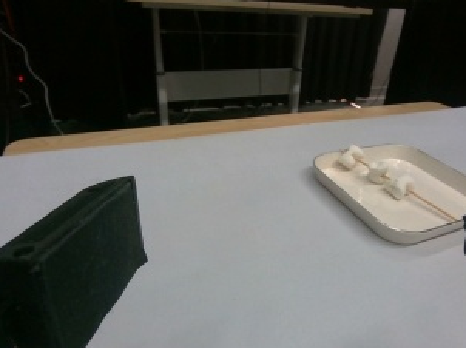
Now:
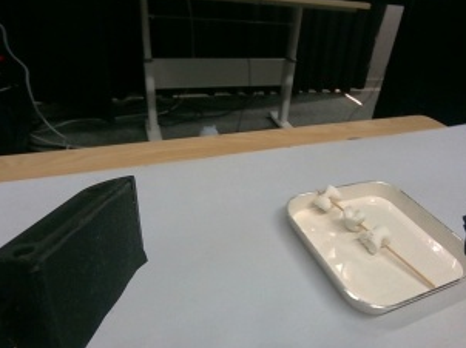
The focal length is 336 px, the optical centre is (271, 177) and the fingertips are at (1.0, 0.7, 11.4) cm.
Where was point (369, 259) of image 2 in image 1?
[396, 203]
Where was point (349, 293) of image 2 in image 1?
[381, 222]
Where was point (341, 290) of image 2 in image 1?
[374, 224]
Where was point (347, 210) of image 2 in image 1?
[371, 162]
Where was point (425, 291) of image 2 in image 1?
[450, 222]
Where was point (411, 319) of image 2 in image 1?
[440, 248]
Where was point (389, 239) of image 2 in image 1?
[413, 185]
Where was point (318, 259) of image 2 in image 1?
[349, 204]
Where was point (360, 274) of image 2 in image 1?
[389, 214]
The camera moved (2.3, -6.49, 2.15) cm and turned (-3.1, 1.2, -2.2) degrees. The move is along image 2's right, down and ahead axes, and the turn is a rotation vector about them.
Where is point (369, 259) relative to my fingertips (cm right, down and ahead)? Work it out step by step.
Same point in image 1: (396, 203)
Lens distortion: small
With the camera's turn undone = (396, 203) rotated by (3.1, -1.2, 2.2) degrees = (387, 189)
Parallax in y = 189 − 259 = -70 px
Pixels from centre = 189 − 177 = 12 px
Depth = (focal length × move down − pixels from centre × move ahead) / parallax = (336 × (-6.49) − 12 × 2.15) / (-70) = (-2180.64 − 25.8) / (-70) = -2206.44 / (-70) = 31.5 cm
Right of the camera = (x − centre x) × depth / focal length = (369 − 271) × 31.5 / 336 = 9.2 cm
Down from the camera = (y − centre y) × depth / focal length = (259 − 177) × 31.5 / 336 = 7.7 cm
Offset = (right, down, depth) − fingertips = (9.2, 7.7, 31.5) − (1.0, 0.7, 11.4) = (8.2, 7.0, 20.1) cm
If I closed now, would that point be between the fingertips? no
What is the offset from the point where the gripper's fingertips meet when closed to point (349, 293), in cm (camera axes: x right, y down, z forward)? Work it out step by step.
Same point in image 1: (381, 222)
Lens distortion: small
With the camera's turn undone = (381, 222) rotated by (3.1, -1.2, 2.2) degrees = (371, 207)
Parallax in y = 207 − 293 = -86 px
Pixels from centre = 207 − 177 = 30 px
Depth = (focal length × move down − pixels from centre × move ahead) / parallax = (336 × (-6.49) − 30 × 2.15) / (-86) = (-2180.64 − 64.5) / (-86) = -2245.14 / (-86) = 26.1 cm
Right of the camera = (x − centre x) × depth / focal length = (349 − 271) × 26.1 / 336 = 6.1 cm
Down from the camera = (y − centre y) × depth / focal length = (293 − 177) × 26.1 / 336 = 9.0 cm
Offset = (right, down, depth) − fingertips = (6.1, 9.0, 26.1) − (1.0, 0.7, 11.4) = (5.1, 8.3, 14.7) cm
If I closed now, would that point be between the fingertips? no
